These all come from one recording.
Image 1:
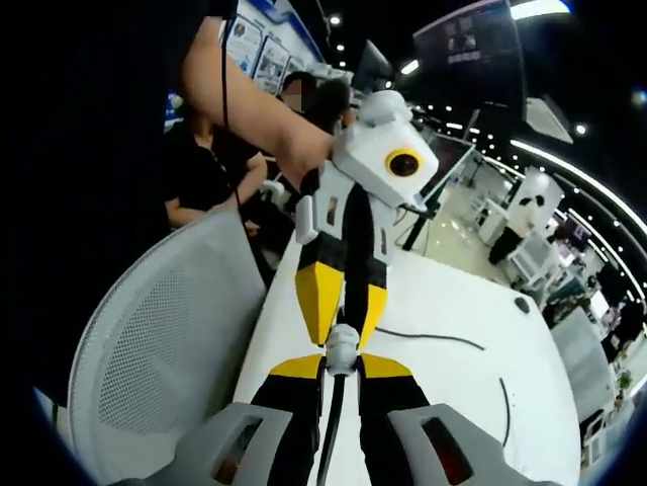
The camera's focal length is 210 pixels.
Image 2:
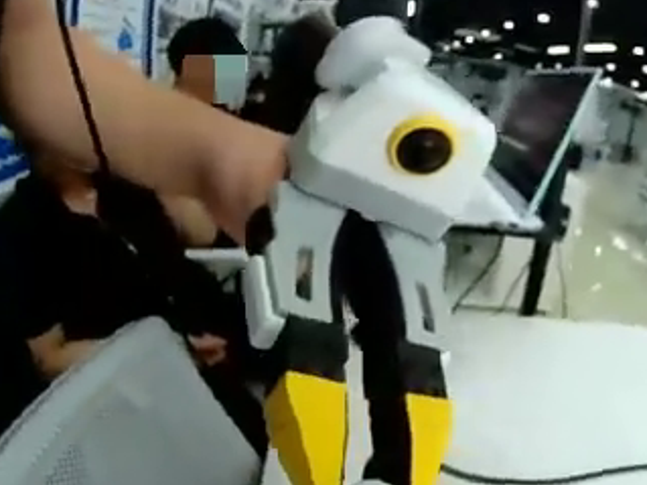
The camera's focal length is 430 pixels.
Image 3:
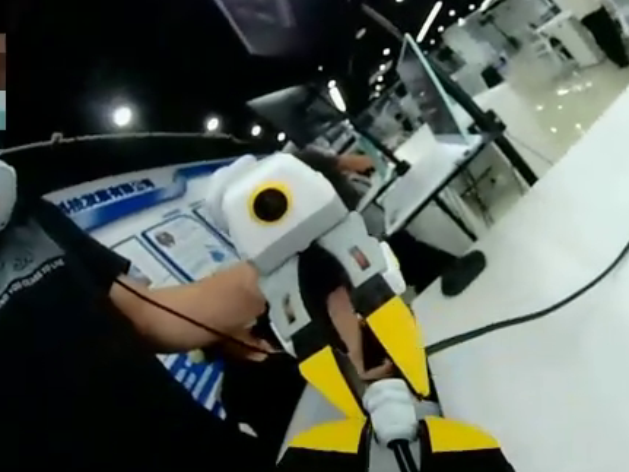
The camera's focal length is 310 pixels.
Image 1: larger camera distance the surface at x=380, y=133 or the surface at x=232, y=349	the surface at x=232, y=349
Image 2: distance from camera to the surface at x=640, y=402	0.405 metres
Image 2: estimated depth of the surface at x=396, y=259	0.175 metres
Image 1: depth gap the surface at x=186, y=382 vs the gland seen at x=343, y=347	0.079 metres
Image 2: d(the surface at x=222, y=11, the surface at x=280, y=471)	3.600 metres
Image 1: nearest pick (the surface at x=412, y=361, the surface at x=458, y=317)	the surface at x=412, y=361
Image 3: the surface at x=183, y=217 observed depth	2.406 metres
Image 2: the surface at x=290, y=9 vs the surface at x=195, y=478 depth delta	4.037 metres
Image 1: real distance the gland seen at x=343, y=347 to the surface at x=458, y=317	0.503 metres
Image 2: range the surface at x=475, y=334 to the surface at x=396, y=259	0.430 metres
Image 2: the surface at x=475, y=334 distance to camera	0.550 metres
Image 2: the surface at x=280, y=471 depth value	0.339 metres
